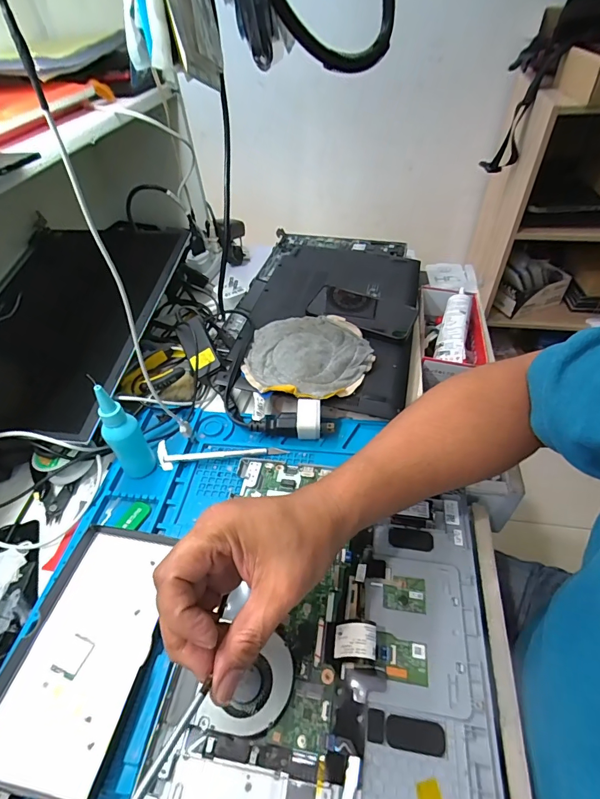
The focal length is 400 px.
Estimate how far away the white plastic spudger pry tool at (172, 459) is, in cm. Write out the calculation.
Opposite edges: (158, 445), (285, 454)
True span across the line of sight ≈ 14.4 cm
Span in pixels = √((285 − 158)² + (454 − 445)²) = 127 px
Depth = focal length × true span ÷ span in pixels = 400 × 14.4 ÷ 127 = 45.4 cm
